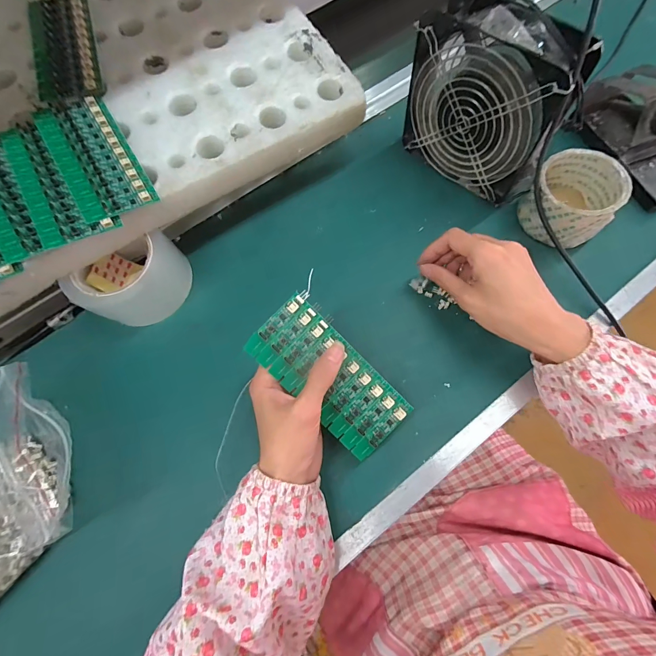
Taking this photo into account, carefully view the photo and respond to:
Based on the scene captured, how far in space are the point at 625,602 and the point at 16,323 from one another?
726mm

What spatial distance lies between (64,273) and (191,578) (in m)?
0.288

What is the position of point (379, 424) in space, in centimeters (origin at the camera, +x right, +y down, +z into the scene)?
(4.4, 8.1, 27.3)

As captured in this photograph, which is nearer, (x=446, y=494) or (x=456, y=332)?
(x=456, y=332)

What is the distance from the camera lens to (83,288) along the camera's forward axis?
1.054 ft

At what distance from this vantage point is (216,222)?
1.325 feet

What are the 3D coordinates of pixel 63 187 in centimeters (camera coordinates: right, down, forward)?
(-23.3, -12.5, 29.2)

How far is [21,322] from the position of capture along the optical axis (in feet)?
1.310

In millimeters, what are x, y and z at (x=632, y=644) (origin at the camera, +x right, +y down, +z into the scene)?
(179, 185, 188)

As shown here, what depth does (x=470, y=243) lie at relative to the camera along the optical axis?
0.268 m

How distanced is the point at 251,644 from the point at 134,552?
197mm

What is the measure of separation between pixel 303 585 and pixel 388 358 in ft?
0.642

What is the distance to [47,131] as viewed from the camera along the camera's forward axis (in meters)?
0.308

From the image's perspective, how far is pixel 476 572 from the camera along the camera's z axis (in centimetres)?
33.0

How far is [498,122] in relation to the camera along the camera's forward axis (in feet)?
0.984

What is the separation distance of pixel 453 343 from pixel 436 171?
0.223 m

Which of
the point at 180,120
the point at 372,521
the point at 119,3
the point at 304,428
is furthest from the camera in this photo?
the point at 119,3

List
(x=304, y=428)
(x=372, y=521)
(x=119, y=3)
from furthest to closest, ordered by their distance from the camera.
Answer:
(x=119, y=3)
(x=372, y=521)
(x=304, y=428)

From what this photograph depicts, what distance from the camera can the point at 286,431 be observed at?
0.241 meters

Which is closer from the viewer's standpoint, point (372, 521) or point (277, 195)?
point (372, 521)

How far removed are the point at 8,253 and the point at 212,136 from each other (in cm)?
20.3

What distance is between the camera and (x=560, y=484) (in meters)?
0.405
